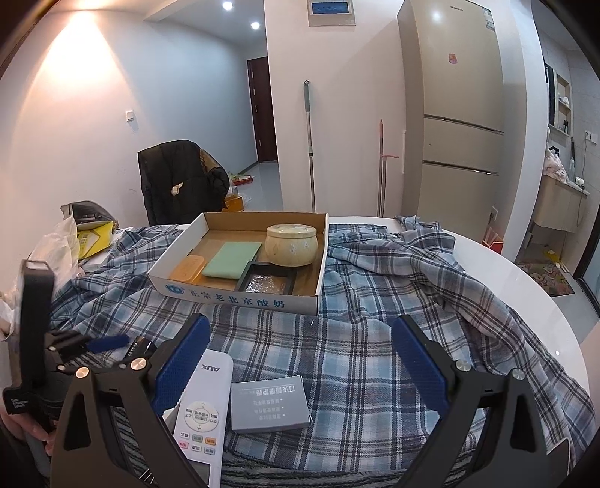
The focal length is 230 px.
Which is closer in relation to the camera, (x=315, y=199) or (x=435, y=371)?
(x=435, y=371)

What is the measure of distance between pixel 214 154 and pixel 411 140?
2.560 m

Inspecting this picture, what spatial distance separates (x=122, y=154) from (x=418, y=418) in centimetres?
224.6

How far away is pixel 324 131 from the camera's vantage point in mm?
1470

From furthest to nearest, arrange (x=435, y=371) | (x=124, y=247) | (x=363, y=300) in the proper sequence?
(x=124, y=247) > (x=363, y=300) > (x=435, y=371)

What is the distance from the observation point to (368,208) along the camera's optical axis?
170.9 cm

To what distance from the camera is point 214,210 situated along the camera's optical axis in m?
1.533

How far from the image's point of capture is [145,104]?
148.7 cm

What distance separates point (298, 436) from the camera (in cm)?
14.7

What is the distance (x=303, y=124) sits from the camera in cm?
147.0

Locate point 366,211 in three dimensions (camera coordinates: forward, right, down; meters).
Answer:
(1.727, 0.531, -0.302)

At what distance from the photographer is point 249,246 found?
1.239 feet

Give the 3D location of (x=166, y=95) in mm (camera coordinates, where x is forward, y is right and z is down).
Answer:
(1713, -1394, -1635)

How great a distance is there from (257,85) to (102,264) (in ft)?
14.480

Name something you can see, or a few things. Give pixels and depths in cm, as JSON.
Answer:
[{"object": "black case", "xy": [140, 347], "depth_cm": 18.9}, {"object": "orange box", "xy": [187, 267], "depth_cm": 31.3}, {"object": "cream lidded jar", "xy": [292, 245], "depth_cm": 29.3}, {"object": "black dish", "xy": [267, 282], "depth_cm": 30.2}, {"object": "grey booklet", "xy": [267, 407], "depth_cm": 15.4}, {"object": "cardboard tray", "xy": [239, 297], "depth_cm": 25.3}]

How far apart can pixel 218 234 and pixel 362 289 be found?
0.280 m

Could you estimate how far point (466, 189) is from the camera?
1.015 meters

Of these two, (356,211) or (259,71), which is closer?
(356,211)
